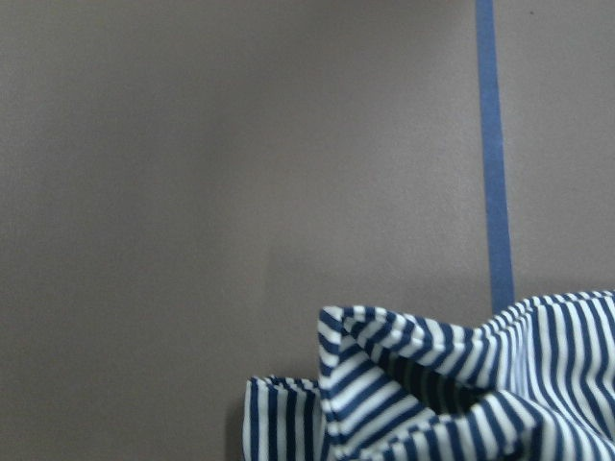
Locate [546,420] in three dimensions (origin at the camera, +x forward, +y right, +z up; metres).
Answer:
(0.135, 0.072, -0.057)

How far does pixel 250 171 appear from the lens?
0.688 feet

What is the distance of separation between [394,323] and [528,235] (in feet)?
0.293

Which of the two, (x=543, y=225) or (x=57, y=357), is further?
(x=543, y=225)

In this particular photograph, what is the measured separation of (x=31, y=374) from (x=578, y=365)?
21.1 centimetres

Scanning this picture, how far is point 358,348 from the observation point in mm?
161

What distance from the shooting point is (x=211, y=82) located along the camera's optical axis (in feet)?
0.747

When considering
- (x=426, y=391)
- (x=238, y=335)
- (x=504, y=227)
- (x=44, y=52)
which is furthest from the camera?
(x=44, y=52)

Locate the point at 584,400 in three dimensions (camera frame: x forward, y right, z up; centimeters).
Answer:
(16.5, 10.3, -6.2)

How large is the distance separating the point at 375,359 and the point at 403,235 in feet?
0.204

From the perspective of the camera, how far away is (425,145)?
21.8 centimetres

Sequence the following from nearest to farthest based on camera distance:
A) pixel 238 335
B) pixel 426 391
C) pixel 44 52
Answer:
pixel 426 391 → pixel 238 335 → pixel 44 52

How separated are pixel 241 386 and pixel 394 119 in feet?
0.471

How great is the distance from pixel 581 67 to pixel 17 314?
0.298 m

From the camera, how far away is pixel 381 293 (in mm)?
190

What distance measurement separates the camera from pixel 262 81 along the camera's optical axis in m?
0.229

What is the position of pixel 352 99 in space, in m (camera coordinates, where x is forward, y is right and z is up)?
(0.226, 0.022, 0.068)

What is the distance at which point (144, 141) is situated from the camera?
8.42 inches

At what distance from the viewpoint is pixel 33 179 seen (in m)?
0.205

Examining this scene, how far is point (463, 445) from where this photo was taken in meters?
0.132

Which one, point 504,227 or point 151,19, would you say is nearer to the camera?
point 504,227

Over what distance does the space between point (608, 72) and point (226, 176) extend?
210 mm
